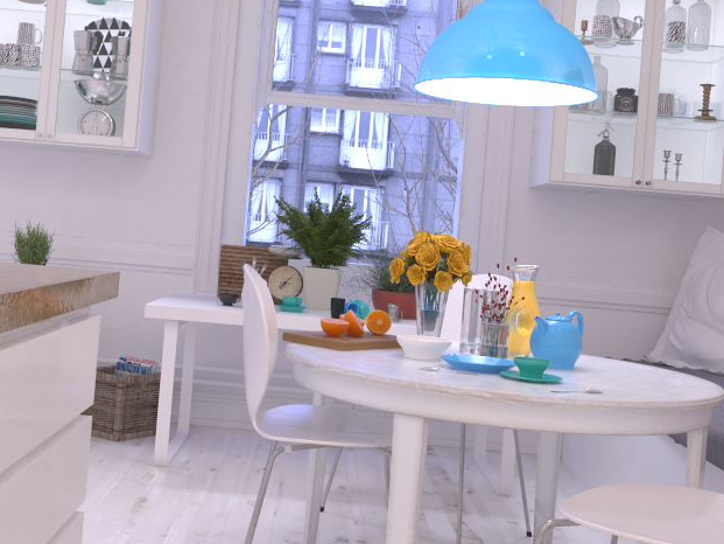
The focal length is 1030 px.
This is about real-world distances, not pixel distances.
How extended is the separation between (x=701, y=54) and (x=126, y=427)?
2.96m

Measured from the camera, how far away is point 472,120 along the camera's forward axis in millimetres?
4951

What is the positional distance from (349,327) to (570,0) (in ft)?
7.44

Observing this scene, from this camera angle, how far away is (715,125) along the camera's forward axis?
15.0 ft

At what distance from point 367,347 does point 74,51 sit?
2344mm

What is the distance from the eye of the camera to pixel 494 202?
4926mm

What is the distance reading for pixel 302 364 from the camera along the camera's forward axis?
256 centimetres

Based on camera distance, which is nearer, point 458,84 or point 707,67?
point 458,84

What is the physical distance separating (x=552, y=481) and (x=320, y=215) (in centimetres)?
151

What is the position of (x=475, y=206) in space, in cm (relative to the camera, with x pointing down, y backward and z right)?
(-32, -497, 54)

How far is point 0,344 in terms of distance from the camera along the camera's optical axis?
1197 millimetres

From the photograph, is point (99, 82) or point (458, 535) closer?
point (458, 535)

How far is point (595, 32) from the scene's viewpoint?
4.53m

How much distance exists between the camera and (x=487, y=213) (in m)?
4.93

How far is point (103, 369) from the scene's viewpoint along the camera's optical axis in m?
4.56

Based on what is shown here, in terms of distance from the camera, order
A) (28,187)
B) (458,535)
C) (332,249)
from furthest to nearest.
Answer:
(28,187) > (332,249) > (458,535)

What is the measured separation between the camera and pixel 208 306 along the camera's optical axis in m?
4.02

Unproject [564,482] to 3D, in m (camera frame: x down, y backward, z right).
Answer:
(0.86, -4.36, 0.83)

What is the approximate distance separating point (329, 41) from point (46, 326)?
12.5 feet

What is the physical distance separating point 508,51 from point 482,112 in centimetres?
205

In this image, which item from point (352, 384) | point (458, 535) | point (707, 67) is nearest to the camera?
point (352, 384)

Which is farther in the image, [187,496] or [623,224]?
[623,224]

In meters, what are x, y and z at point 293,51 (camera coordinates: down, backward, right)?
(-1.08, -5.02, -0.34)
